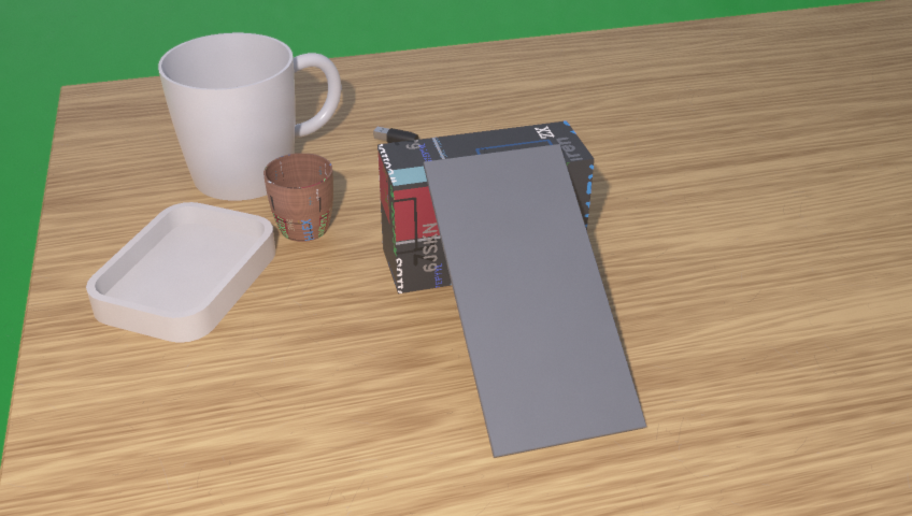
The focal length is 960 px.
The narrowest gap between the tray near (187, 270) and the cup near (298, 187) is 0.006m.
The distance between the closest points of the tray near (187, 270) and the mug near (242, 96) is 0.031m.
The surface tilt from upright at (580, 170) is 0°.
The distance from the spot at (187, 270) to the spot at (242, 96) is 0.121m.
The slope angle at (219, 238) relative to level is 0°.
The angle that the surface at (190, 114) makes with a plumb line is 3°.
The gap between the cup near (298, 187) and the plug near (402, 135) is 0.105m.
